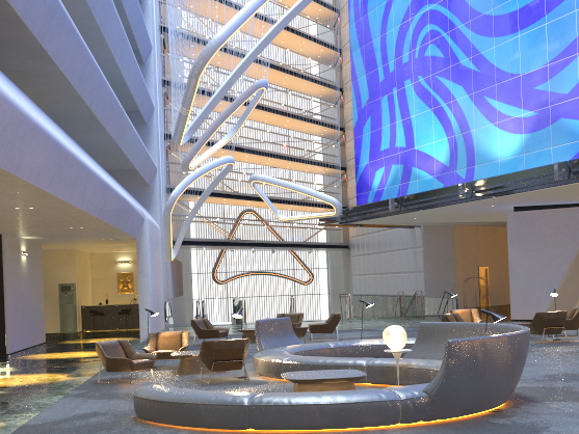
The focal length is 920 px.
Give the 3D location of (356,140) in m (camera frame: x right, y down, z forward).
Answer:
(2.97, -3.40, 41.82)

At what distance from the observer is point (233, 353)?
53.0 feet

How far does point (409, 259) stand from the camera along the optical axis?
4864cm

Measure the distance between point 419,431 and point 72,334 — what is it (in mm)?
27546

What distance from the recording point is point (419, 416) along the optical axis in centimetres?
1062

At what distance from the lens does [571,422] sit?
10.6m

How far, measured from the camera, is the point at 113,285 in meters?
42.6

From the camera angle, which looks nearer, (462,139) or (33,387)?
(33,387)

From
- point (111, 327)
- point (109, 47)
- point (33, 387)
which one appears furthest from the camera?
point (111, 327)

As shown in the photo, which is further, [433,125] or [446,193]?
[433,125]

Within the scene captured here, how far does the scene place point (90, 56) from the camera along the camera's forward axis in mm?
19716

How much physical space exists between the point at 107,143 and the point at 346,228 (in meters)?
30.9

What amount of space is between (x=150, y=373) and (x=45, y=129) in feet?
20.7

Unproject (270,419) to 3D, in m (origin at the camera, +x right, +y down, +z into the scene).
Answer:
(-0.21, 2.33, 10.43)

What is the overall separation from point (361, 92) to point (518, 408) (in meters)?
30.6

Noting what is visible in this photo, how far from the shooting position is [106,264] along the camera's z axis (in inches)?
1678

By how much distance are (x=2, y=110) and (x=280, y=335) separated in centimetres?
906

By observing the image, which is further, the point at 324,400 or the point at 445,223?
the point at 445,223

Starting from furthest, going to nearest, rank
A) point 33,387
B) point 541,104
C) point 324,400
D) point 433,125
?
point 433,125, point 541,104, point 33,387, point 324,400

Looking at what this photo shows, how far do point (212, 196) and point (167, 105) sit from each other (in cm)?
565

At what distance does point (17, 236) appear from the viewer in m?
27.4

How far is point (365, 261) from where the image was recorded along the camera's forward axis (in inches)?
2238

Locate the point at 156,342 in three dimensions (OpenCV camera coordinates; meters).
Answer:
(-2.89, 2.72, 19.81)
